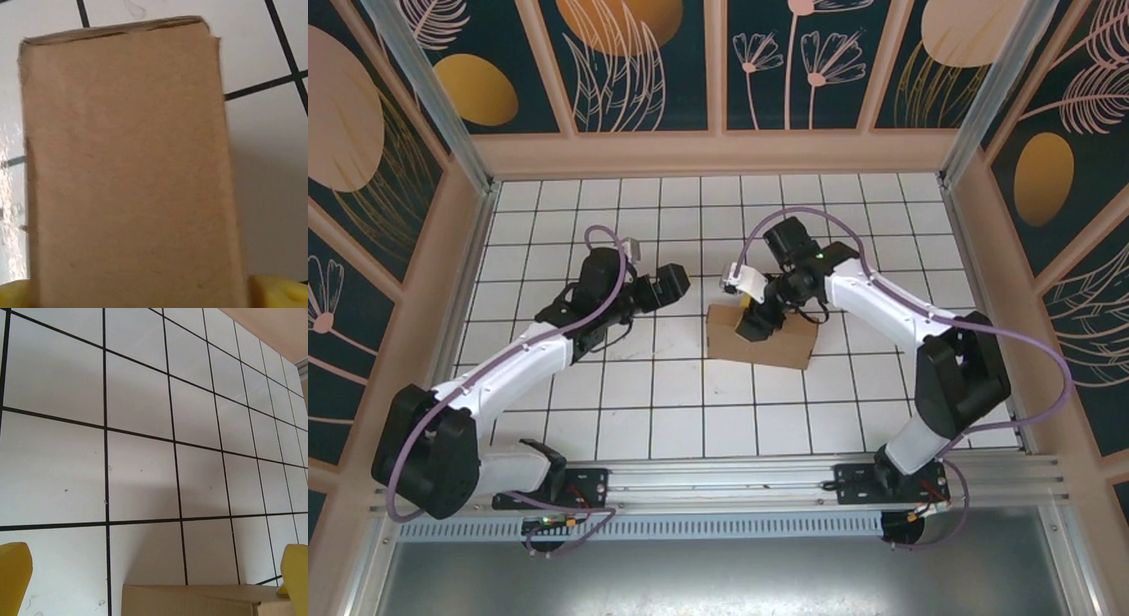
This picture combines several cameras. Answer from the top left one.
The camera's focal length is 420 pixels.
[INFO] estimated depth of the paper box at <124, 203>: 7.9cm
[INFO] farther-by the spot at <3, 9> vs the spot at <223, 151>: 16.8cm
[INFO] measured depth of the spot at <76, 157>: 8.1cm
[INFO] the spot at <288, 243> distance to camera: 21.0cm
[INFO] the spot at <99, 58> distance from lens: 8.4cm
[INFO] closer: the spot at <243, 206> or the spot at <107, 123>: the spot at <107, 123>
